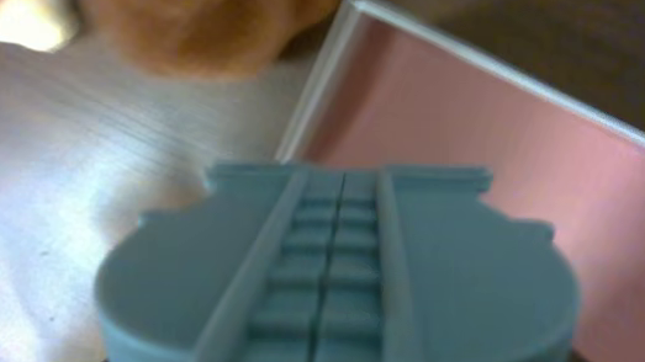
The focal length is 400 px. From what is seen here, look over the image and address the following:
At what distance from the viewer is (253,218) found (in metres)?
0.072

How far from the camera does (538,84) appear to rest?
178 millimetres

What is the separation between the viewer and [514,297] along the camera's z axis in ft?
0.175

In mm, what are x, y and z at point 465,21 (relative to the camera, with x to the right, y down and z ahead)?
(68, -76, 184)

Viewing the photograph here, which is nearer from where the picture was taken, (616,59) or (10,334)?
(616,59)

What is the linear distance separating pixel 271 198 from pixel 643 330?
0.214 m

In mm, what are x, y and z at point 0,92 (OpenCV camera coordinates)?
(-237, -65, 295)

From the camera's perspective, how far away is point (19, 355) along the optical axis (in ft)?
1.202

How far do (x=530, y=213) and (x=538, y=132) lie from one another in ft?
0.134

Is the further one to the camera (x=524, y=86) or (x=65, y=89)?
(x=65, y=89)

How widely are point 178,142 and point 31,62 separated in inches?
5.02

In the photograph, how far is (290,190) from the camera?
0.079 meters

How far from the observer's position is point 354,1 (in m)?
0.200

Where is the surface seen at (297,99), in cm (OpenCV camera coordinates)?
(-1.4, -4.6, 22.4)

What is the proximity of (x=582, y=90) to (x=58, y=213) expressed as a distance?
1.144 ft

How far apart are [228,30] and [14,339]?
36.8 cm

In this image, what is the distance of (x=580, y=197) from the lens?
0.607 feet

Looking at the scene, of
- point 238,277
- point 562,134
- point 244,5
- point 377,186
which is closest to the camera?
point 238,277

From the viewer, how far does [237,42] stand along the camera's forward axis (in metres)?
0.173

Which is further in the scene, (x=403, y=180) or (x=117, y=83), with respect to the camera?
(x=117, y=83)

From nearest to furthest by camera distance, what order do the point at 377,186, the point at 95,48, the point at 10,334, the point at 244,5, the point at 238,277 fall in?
the point at 238,277 → the point at 377,186 → the point at 244,5 → the point at 95,48 → the point at 10,334

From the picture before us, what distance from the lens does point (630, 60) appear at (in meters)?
0.165

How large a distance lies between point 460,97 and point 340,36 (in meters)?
0.070
